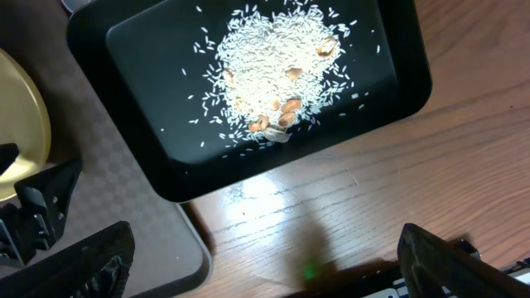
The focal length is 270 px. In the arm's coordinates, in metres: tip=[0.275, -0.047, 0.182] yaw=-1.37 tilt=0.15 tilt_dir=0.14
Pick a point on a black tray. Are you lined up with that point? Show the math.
Black tray: at (133, 36)
Going straight down, the gripper lands at: (262, 131)
Error right in the image ≈ -0.121 m
Error up in the image ≈ 0.090 m
Image right, in the arm's axes = (cos(yaw), sin(yaw)) = (cos(-1.37), sin(-1.37)) = (0.199, -0.980)
Image up, in the arm's axes = (-sin(yaw), cos(yaw)) = (0.980, 0.199)
Move = error right × image right + error up × image up = -0.121 × (0.199, -0.980) + 0.090 × (0.980, 0.199) = (0.064, 0.136) m
Goal = tip + move = (0.275, -0.047) + (0.064, 0.136) = (0.339, 0.089) m
Length of the move = √(0.064² + 0.136²) = 0.150 m
Lined up (within 0.02 m)? 0.150 ≥ 0.02, so no
